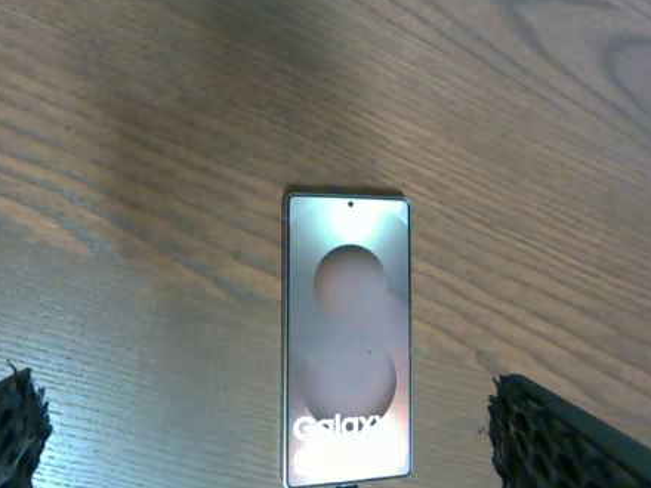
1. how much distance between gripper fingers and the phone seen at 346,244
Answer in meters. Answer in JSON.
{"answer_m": 0.187}
